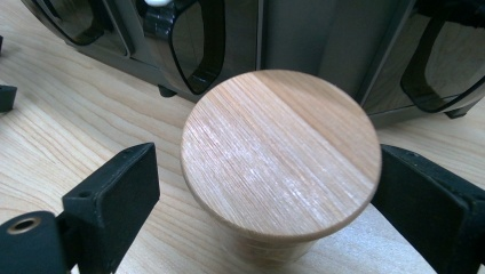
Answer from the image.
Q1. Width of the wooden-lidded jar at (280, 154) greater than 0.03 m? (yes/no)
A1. yes

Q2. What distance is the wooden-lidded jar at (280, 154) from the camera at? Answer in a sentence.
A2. The distance between the lens and the wooden-lidded jar at (280, 154) is 3.0 in.

